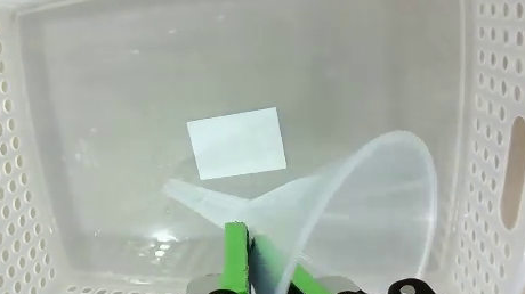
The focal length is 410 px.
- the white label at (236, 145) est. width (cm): 3.6
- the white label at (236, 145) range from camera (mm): 231
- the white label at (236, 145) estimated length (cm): 5.1
